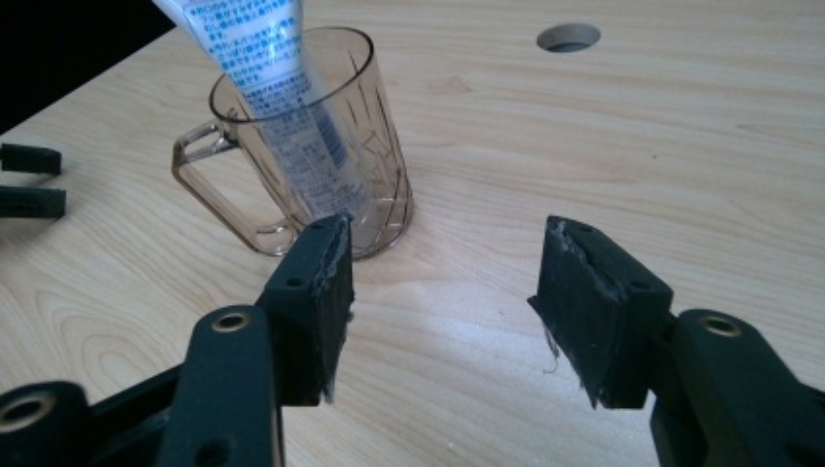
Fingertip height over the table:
9.1 cm
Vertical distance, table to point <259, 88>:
10.9 cm
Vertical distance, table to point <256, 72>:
11.5 cm
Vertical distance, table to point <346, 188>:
5.2 cm
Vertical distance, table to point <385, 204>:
2.9 cm
